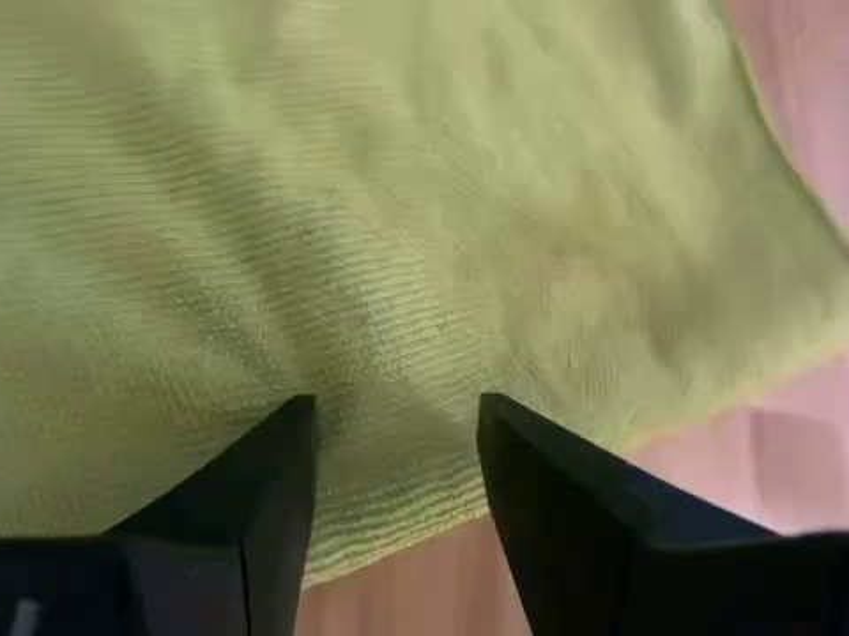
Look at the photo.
fingertip centering move for the green towel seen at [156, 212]: 4.9 cm to the left / 3.5 cm up.
the green towel depth along approach from fingertips: 2.0 cm.
